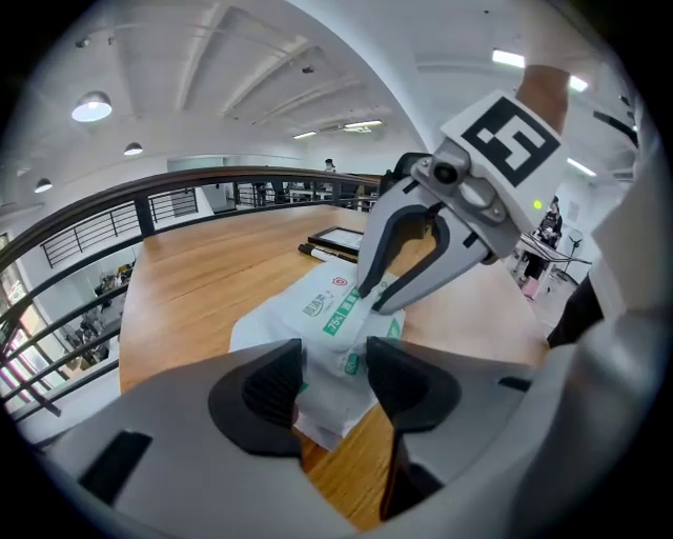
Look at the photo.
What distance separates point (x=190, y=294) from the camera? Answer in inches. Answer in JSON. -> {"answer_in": 7.2}
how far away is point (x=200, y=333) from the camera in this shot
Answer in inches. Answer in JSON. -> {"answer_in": 5.3}
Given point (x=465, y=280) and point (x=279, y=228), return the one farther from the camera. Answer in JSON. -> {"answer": "point (x=279, y=228)"}
